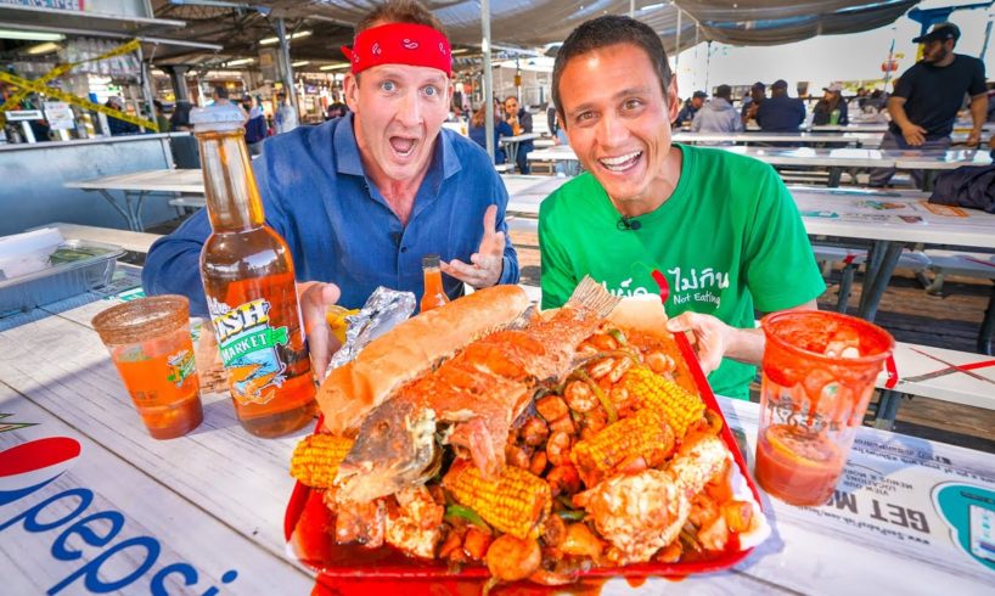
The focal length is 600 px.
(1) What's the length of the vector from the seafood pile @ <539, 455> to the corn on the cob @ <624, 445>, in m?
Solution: 0.08 m
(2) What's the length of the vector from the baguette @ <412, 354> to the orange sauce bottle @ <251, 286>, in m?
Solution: 0.19 m
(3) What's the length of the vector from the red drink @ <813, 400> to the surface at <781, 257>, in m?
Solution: 0.42 m
